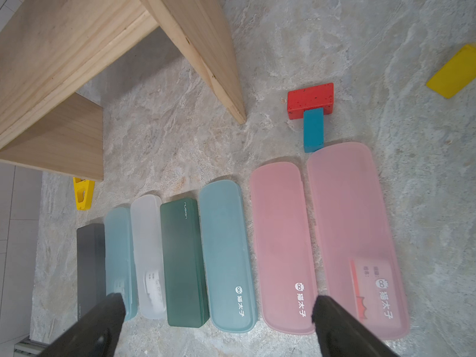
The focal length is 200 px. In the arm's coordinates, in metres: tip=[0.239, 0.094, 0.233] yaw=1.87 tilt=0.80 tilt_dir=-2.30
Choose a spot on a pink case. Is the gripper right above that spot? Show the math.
Pink case: at (282, 241)
Where the gripper would land: (292, 253)
Gap right in the picture: about -0.013 m
Gap up in the picture: about 0.016 m
Picture right, in the arm's axes = (cos(yaw), sin(yaw)) = (cos(1.87), sin(1.87)) = (-0.295, 0.956)
Picture up, in the arm's axes = (-sin(yaw), cos(yaw)) = (-0.956, -0.295)
Move = gap right * picture right + gap up * picture up = -0.013 * (-0.295, 0.956) + 0.016 * (-0.956, -0.295) = (-0.011, -0.017) m
Goal = tip + move = (0.239, 0.094) + (-0.011, -0.017) = (0.228, 0.077) m
Length of the move = sqrt((-0.011)^2 + (-0.017)^2) = 0.02025 m
Lined up (within 0.02 m)? 0.02025 >= 0.02, so no
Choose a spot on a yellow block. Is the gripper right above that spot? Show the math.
Yellow block: at (451, 76)
Where the gripper would land: (292, 253)
Gap right in the picture: about 0.185 m
Gap up in the picture: about 0.191 m
Picture right, in the arm's axes = (cos(yaw), sin(yaw)) = (cos(1.87), sin(1.87)) = (-0.295, 0.956)
Picture up, in the arm's axes = (-sin(yaw), cos(yaw)) = (-0.956, -0.295)
Move = gap right * picture right + gap up * picture up = 0.185 * (-0.295, 0.956) + 0.191 * (-0.956, -0.295) = (-0.237, 0.121) m
Goal = tip + move = (0.239, 0.094) + (-0.237, 0.121) = (0.002, 0.215) m
Length of the move = sqrt((-0.237)^2 + 0.121^2) = 0.266 m
Lined up (within 0.02 m)? 0.266 >= 0.02, so no
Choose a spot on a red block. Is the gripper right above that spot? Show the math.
Red block: at (314, 97)
Where the gripper would land: (292, 253)
Gap right in the picture: about 0.047 m
Gap up in the picture: about 0.199 m
Picture right, in the arm's axes = (cos(yaw), sin(yaw)) = (cos(1.87), sin(1.87)) = (-0.295, 0.956)
Picture up, in the arm's axes = (-sin(yaw), cos(yaw)) = (-0.956, -0.295)
Move = gap right * picture right + gap up * picture up = 0.047 * (-0.295, 0.956) + 0.199 * (-0.956, -0.295) = (-0.204, -0.014) m
Goal = tip + move = (0.239, 0.094) + (-0.204, -0.014) = (0.035, 0.080) m
Length of the move = sqrt((-0.204)^2 + (-0.014)^2) = 0.204 m
Lined up (within 0.02 m)? 0.204 >= 0.02, so no
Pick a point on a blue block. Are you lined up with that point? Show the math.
Blue block: at (314, 114)
Where the gripper would land: (292, 253)
Gap right in the picture: about 0.044 m
Gap up in the picture: about 0.178 m
Picture right, in the arm's axes = (cos(yaw), sin(yaw)) = (cos(1.87), sin(1.87)) = (-0.295, 0.956)
Picture up, in the arm's axes = (-sin(yaw), cos(yaw)) = (-0.956, -0.295)
Move = gap right * picture right + gap up * picture up = 0.044 * (-0.295, 0.956) + 0.178 * (-0.956, -0.295) = (-0.183, -0.010) m
Goal = tip + move = (0.239, 0.094) + (-0.183, -0.010) = (0.056, 0.084) m
Length of the move = sqrt((-0.183)^2 + (-0.010)^2) = 0.183 m
Lined up (within 0.02 m)? 0.183 >= 0.02, so no
